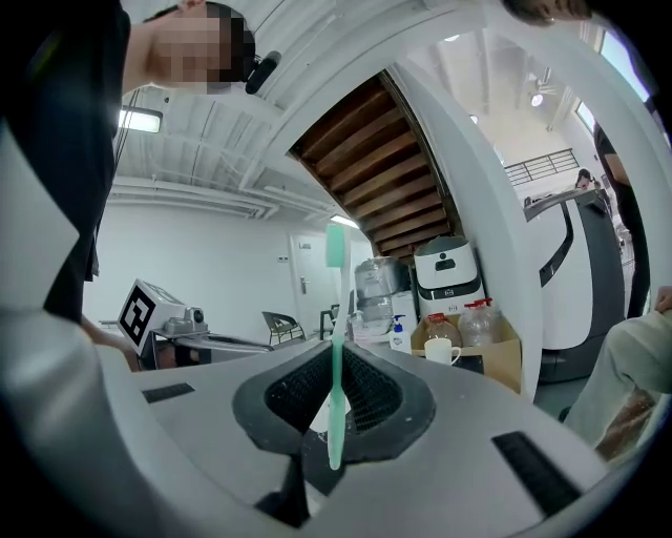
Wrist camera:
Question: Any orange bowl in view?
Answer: Nope

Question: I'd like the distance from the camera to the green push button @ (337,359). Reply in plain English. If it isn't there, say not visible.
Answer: not visible

